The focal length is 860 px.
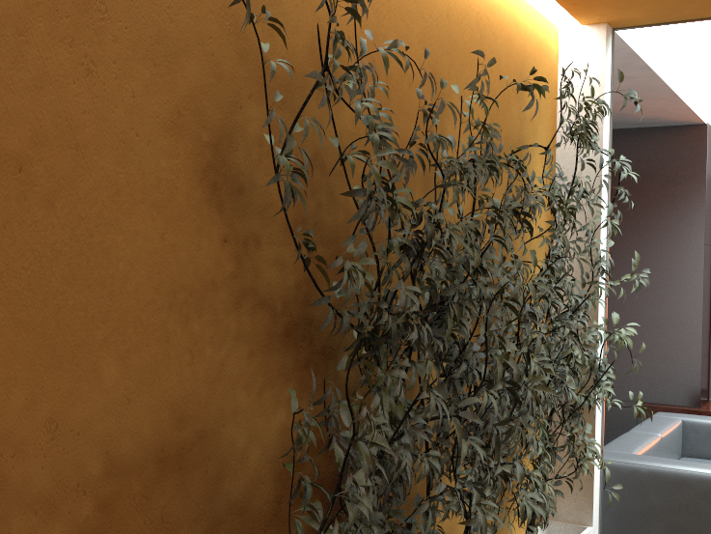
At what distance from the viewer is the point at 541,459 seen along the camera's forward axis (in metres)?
3.47

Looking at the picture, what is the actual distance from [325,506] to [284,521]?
0.71 feet

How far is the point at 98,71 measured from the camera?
6.09 ft

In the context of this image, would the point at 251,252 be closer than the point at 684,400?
Yes

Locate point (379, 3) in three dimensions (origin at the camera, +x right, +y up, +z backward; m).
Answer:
(0.08, 0.88, -2.87)

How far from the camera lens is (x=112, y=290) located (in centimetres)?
190

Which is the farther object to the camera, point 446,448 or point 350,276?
point 446,448

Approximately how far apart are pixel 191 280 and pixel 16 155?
0.56 meters

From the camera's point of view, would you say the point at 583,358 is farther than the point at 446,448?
Yes

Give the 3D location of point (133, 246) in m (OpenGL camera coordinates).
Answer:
(-0.50, 0.05, -1.95)

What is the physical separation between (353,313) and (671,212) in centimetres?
555

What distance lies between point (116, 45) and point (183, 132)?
0.27 m

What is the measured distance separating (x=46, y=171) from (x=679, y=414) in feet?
18.5

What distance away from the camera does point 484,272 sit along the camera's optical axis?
9.00 feet

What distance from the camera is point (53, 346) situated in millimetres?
1770

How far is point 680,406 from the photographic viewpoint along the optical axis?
7170 millimetres

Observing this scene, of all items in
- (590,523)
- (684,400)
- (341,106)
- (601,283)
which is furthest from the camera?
(684,400)

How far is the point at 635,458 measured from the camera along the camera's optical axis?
15.7 feet

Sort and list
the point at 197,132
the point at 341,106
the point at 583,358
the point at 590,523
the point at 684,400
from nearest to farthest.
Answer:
the point at 197,132 → the point at 341,106 → the point at 583,358 → the point at 590,523 → the point at 684,400

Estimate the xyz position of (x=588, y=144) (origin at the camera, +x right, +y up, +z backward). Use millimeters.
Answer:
(1046, 549, -3800)

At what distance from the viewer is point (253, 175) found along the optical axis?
2.31 m

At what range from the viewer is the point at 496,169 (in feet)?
9.64

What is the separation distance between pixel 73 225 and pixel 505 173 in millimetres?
2451
